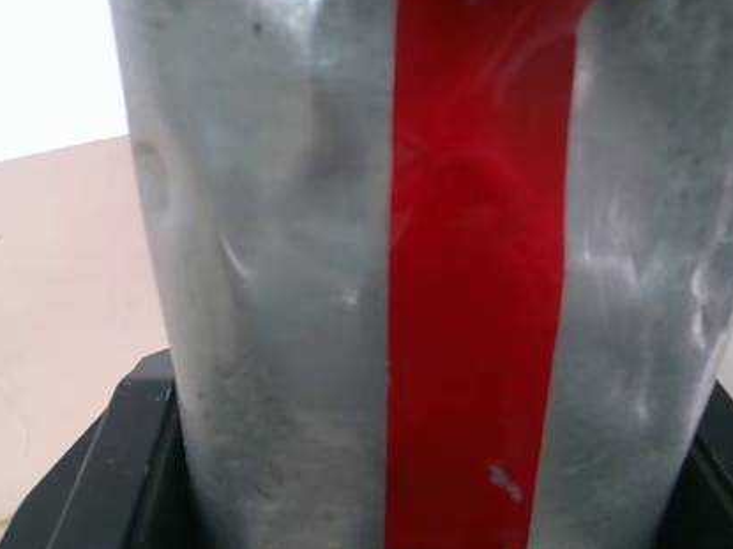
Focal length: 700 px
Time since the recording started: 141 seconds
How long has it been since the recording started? It has been 141 seconds since the recording started.
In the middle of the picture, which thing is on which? A red stripe on a shiny grey object
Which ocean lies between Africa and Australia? The Indian Ocean lies between Africa and Australia.
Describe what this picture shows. A close-up of a shiny, wrinkled grey object with a vertical red band fills most of the view, with black gripper parts at the lower corners and a pale surface behind.
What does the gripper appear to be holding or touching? It appears to be holding a shiny grey object with a red stripe.
How far is the spot at (295, 297) from me, looking through this camera? Approx. 5.3 cm
